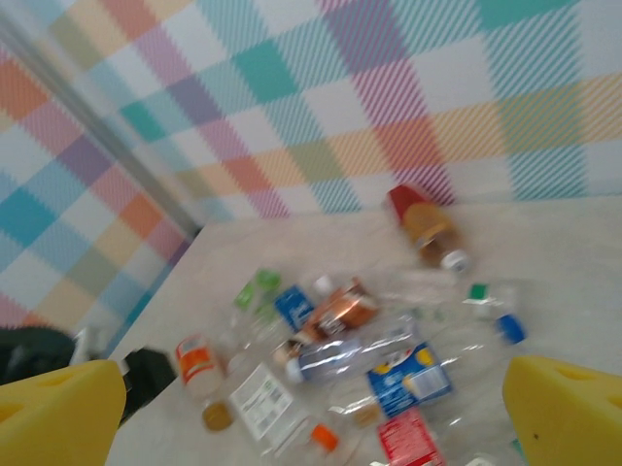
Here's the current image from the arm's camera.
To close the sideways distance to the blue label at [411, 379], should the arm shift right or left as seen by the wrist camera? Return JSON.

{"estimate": "right"}

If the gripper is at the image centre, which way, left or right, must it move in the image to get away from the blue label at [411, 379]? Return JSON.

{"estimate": "left"}

